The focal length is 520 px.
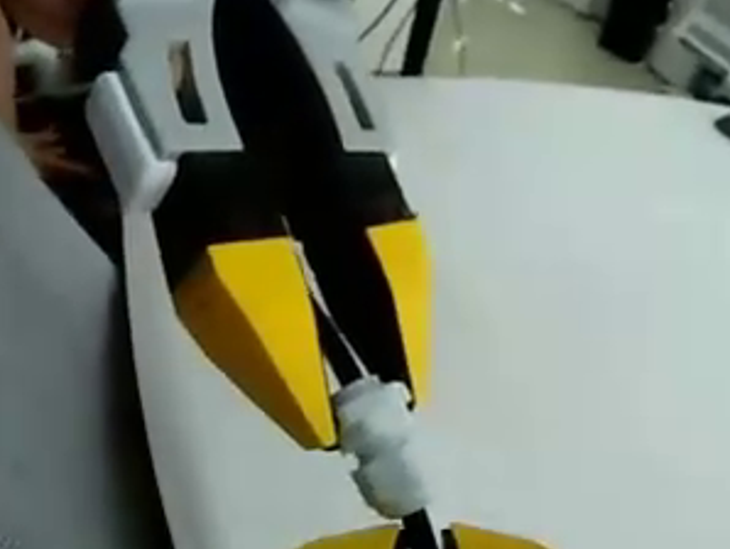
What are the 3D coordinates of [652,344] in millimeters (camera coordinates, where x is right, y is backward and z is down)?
(238, -380, 58)

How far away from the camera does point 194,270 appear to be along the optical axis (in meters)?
0.104

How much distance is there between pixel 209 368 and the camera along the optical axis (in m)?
0.305

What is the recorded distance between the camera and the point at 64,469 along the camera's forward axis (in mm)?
224

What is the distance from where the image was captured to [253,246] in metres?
0.106

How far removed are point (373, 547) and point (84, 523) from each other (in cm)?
21.1

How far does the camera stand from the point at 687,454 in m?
0.313

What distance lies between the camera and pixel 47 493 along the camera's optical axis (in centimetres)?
20.6

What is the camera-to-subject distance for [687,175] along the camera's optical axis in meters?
0.592

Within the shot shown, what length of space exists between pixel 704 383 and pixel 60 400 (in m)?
0.466

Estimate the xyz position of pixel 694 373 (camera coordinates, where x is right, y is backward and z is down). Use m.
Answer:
(0.274, -0.366, 0.084)

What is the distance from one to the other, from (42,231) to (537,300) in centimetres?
35.5

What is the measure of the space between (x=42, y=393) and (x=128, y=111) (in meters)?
0.204

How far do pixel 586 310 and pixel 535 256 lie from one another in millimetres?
65

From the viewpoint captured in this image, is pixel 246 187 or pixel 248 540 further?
pixel 248 540

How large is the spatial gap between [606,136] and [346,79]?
57.1 cm

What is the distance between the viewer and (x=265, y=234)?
4.26 inches

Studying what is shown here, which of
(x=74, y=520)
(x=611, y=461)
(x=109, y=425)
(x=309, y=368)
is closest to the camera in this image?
(x=309, y=368)

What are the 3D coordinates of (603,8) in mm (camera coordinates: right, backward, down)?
(1805, -3317, -2069)

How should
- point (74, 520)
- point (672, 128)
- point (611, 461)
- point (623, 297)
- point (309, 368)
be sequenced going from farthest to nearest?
point (672, 128) > point (623, 297) > point (611, 461) > point (74, 520) > point (309, 368)

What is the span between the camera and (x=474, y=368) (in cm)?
33.8

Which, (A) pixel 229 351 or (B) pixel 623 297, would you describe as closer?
(A) pixel 229 351

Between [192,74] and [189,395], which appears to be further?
[189,395]
